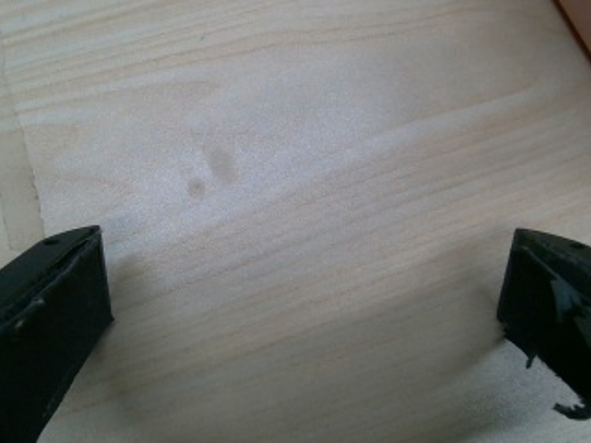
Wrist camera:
(1) Is distance camera to pixel (320, 274) smaller than 200 millimetres?
Solution: yes
(2) How far apart, point to point, are pixel (120, 191) and pixel (274, 305) (millimetres)?
Solution: 49 millimetres
(3) What depth would a depth sensor at the camera report for pixel (383, 128) (millimetres)?
Solution: 109 millimetres
